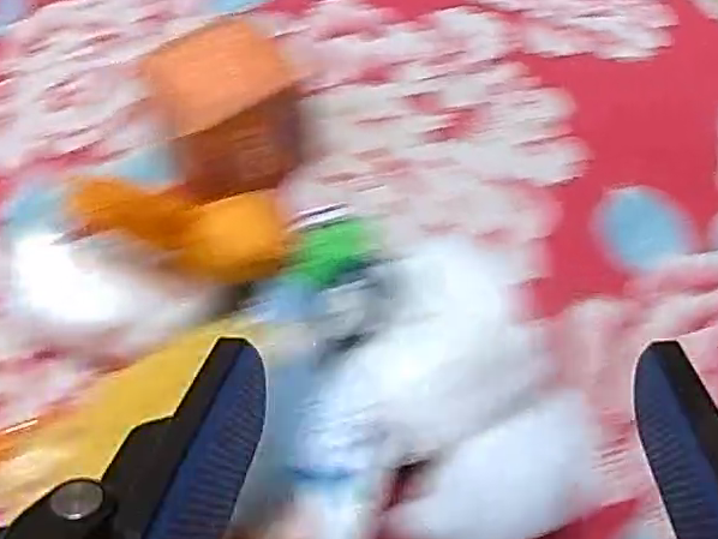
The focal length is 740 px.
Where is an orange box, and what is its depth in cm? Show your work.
Location: (223, 87)
Opposite edges: (167, 132), (302, 82)
Size in pixels = √((302 - 167)² + (132 - 82)²) = 144 px
Actual size ≈ 4.6 cm
Depth = focal length × actual size / size in pixels = 740 × 4.6 / 144 = 23.6 cm
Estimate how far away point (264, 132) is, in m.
0.237
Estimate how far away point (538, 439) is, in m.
0.168
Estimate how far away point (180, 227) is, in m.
0.194
